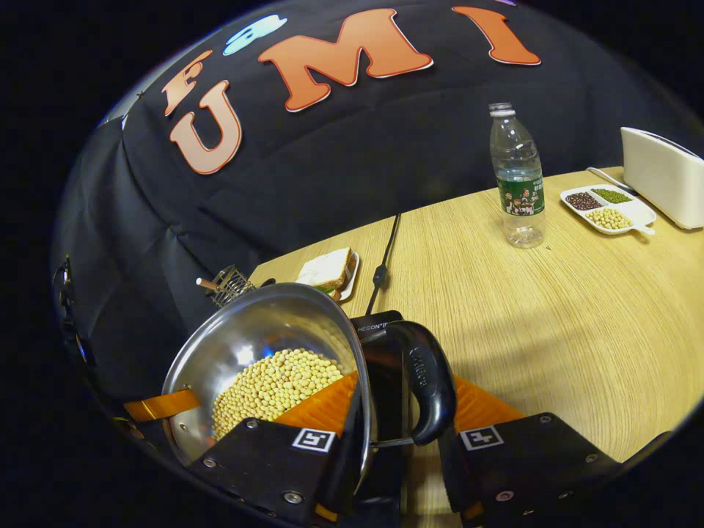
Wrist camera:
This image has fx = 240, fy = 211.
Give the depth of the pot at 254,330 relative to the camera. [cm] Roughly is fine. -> Close to 22 centimeters.
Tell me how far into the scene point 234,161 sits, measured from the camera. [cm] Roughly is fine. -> It's about 51 centimeters away.
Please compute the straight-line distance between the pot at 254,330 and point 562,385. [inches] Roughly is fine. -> Around 12 inches.
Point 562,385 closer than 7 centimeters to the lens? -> No.
